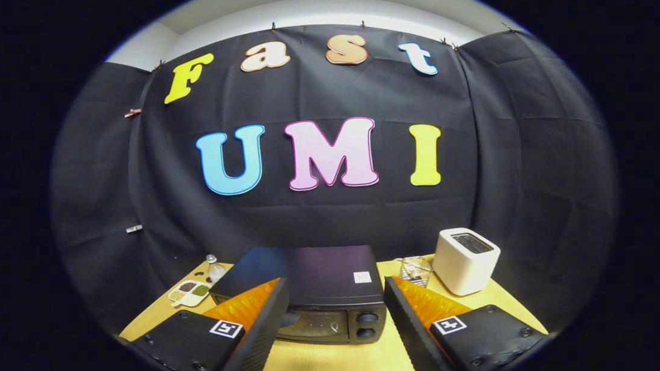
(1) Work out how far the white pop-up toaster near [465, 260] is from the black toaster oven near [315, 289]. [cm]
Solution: ~38.2 cm
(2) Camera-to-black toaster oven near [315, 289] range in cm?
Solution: ~28.6 cm
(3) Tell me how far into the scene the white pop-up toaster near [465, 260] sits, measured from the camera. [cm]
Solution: ~37.6 cm
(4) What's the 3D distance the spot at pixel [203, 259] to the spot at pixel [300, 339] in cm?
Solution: ~72.6 cm
